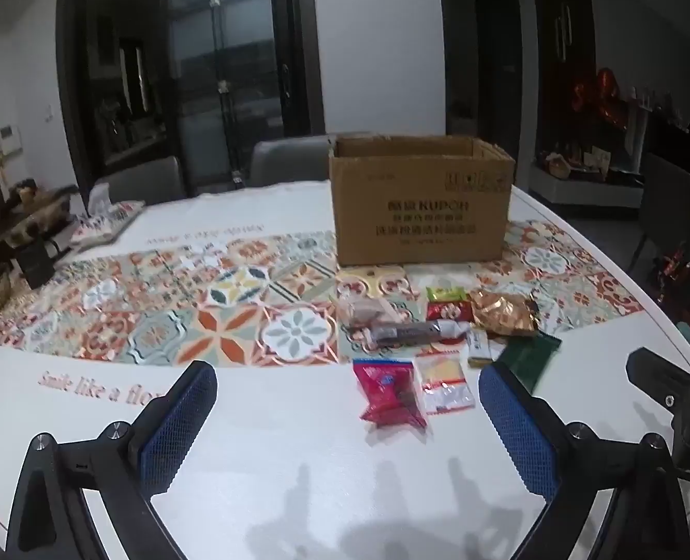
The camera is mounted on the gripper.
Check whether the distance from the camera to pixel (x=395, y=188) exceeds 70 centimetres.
no

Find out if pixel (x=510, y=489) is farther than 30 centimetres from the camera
no

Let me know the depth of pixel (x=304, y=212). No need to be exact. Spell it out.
sixty-two centimetres

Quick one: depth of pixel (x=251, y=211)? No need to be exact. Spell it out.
sixty-five centimetres

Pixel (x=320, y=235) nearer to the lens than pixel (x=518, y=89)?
yes

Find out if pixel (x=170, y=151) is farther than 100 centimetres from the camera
yes

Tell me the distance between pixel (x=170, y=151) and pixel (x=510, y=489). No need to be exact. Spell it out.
one hundred ninety-two centimetres

